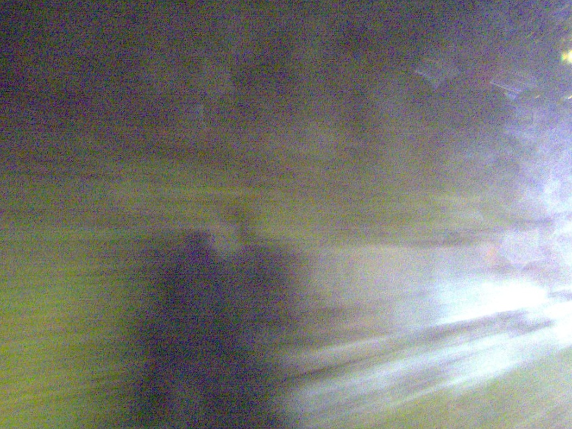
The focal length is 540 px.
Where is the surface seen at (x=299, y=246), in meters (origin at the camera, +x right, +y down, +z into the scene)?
(0.08, 0.19, 3.28)

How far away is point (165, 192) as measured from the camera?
204 inches

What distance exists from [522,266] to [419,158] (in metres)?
4.07

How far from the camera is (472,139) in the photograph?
1107 cm

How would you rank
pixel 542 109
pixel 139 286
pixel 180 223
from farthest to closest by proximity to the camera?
pixel 542 109
pixel 180 223
pixel 139 286

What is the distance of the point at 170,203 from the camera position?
5016 mm

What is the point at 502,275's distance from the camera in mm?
4378

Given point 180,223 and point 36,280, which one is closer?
point 36,280

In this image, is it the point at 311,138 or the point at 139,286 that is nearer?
the point at 139,286

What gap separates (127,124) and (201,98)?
1189mm

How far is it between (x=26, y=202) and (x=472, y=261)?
11.8ft

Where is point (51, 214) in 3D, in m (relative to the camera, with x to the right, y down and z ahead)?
(-1.98, 0.00, 4.50)

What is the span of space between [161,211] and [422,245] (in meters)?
2.37

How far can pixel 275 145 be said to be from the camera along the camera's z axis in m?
7.00

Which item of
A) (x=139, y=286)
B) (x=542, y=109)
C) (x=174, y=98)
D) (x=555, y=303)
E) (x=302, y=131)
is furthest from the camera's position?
(x=542, y=109)

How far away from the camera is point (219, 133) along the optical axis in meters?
6.50

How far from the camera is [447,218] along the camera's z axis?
742cm

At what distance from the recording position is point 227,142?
21.4 ft

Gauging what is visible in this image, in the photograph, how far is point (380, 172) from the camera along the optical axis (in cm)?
776

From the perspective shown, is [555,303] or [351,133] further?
[351,133]

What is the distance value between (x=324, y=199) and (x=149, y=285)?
112 inches

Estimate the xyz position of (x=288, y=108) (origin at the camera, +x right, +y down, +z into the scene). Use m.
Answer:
(0.03, -1.40, 7.48)

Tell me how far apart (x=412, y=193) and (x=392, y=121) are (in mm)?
1655
